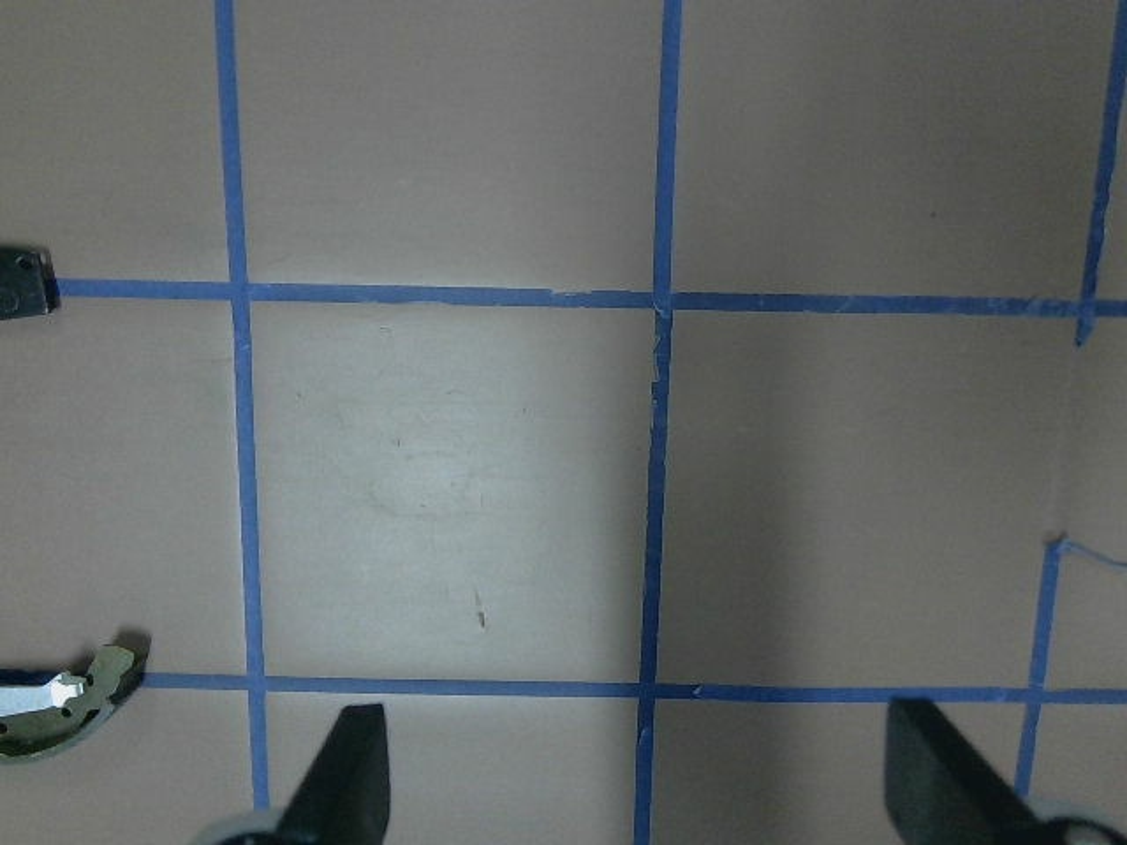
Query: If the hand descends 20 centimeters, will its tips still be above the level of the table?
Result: Yes
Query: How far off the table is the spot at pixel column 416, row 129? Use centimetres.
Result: 0.0
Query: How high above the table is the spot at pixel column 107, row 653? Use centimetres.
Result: 2.0
